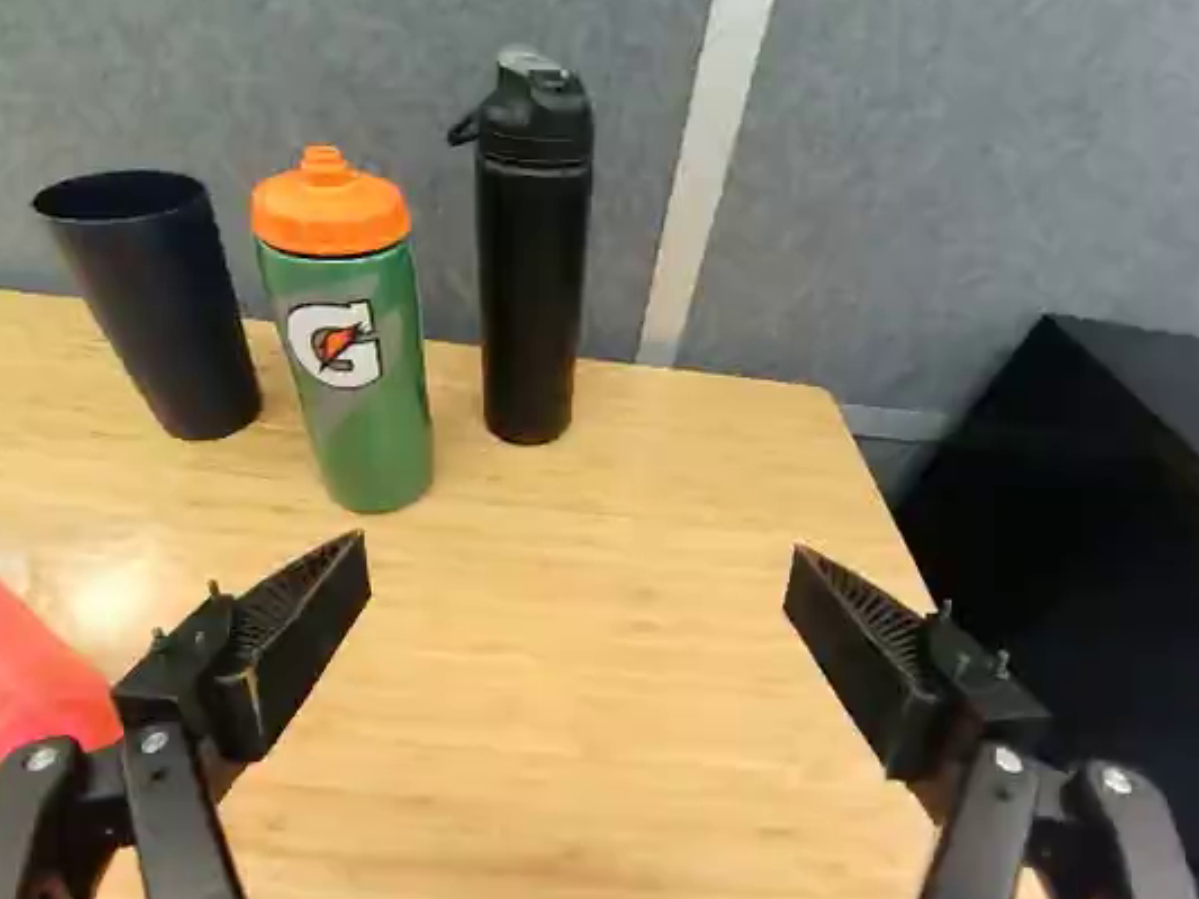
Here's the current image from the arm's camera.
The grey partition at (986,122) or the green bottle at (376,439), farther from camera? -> the grey partition
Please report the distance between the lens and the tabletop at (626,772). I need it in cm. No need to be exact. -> around 27 cm
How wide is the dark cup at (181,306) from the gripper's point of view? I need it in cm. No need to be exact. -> around 8 cm
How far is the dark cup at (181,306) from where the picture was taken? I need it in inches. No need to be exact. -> around 13 in
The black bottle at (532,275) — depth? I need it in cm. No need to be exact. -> around 34 cm
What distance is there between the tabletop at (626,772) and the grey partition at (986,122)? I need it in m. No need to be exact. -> around 0.52 m
